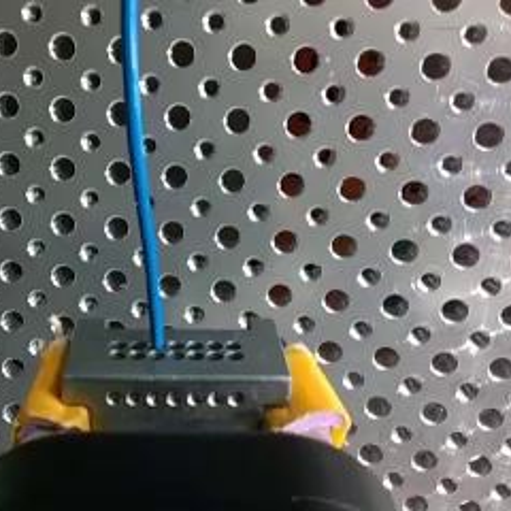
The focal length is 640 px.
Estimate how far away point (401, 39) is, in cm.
20.1
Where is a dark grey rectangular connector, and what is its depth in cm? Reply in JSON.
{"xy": [199, 386], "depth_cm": 11.3}
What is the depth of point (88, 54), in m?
0.214
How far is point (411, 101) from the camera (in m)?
0.206
